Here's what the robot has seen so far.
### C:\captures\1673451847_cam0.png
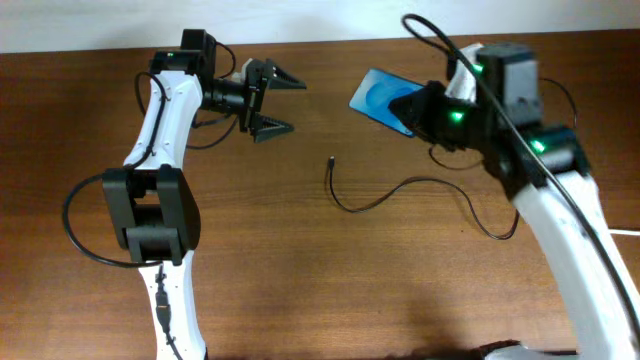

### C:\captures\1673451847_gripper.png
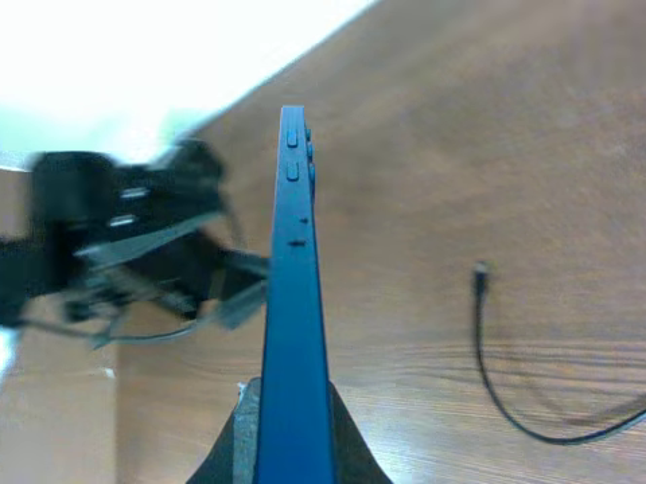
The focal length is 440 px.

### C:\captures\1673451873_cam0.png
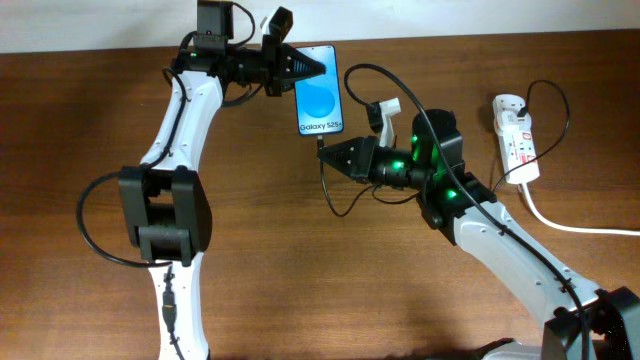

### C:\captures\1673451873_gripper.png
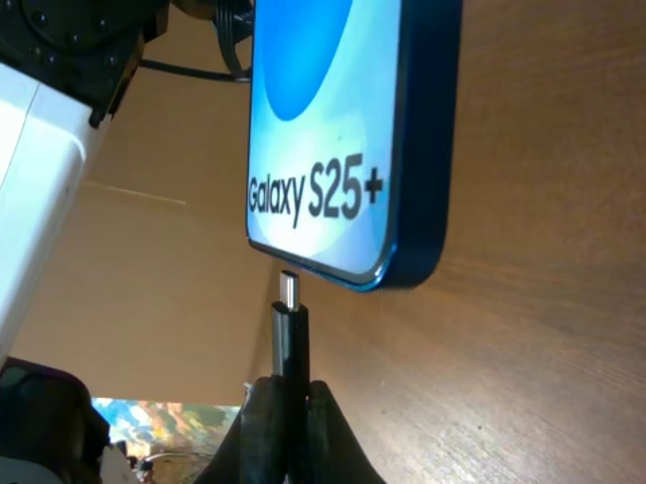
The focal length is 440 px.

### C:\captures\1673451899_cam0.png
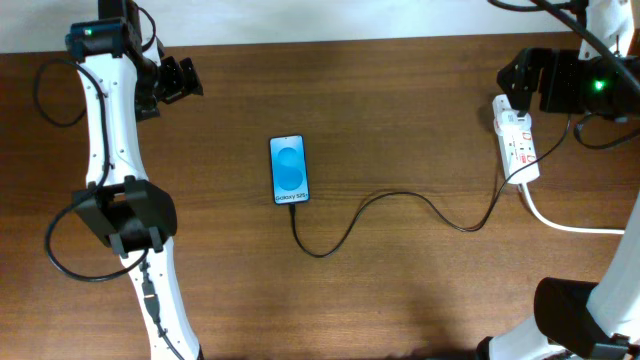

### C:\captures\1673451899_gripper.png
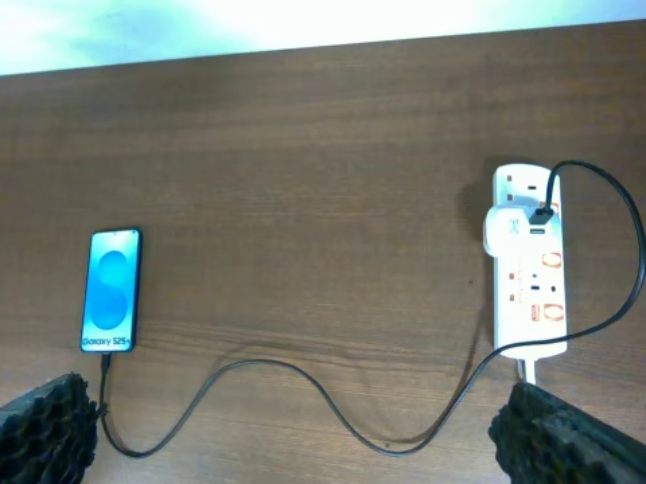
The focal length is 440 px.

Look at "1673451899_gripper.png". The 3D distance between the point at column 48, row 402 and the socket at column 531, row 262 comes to 18.4 in.
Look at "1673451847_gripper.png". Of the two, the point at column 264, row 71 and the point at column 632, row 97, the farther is the point at column 264, row 71.
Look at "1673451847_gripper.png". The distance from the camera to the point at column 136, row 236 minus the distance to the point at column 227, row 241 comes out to -15.5 in.
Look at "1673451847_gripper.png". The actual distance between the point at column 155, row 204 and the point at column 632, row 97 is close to 13.5 in.
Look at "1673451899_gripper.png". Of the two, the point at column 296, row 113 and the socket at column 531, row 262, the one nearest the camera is the socket at column 531, row 262.
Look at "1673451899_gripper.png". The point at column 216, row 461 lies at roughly 19.2 in from the camera.
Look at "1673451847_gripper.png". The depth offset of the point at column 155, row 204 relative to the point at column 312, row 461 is 8.8 in.
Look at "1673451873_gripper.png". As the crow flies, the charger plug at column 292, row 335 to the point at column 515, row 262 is 11.7 in.
